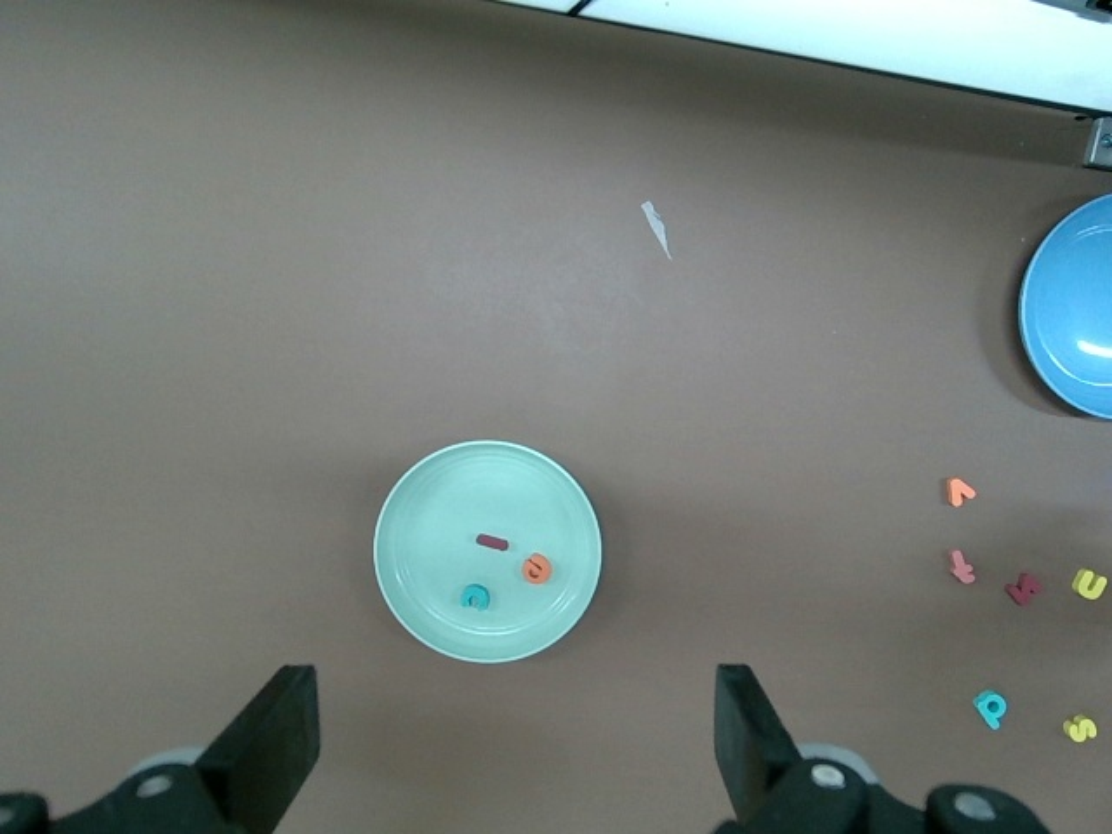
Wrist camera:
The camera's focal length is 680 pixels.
Query: For a two-finger grasp, how wide is the green plate seen at (480, 487)? Write numbers in words.
Result: twenty centimetres
